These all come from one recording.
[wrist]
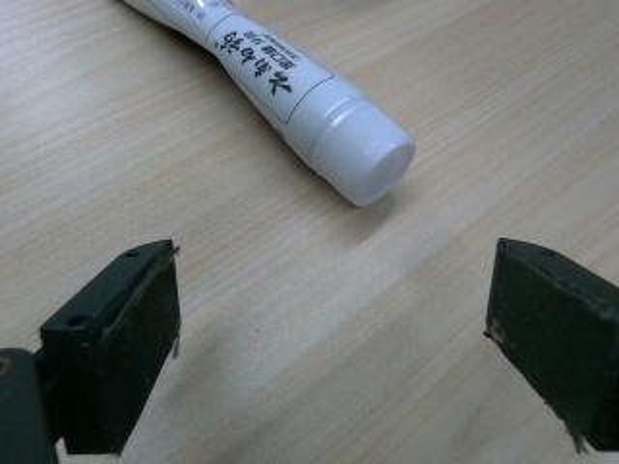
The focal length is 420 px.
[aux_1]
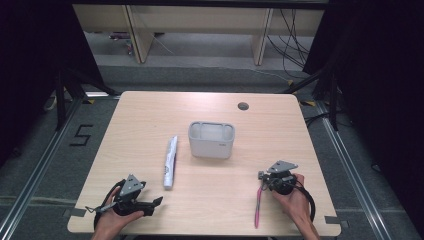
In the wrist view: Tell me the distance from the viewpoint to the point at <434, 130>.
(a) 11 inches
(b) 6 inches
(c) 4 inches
b
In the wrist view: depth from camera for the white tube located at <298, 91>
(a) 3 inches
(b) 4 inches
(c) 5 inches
c
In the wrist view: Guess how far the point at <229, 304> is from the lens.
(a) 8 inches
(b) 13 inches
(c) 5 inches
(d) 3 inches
c
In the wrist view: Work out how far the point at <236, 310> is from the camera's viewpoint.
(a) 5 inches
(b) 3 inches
a
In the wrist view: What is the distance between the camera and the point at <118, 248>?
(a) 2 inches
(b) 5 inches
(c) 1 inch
b
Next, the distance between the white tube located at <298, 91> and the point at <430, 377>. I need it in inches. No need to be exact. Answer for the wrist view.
4 inches
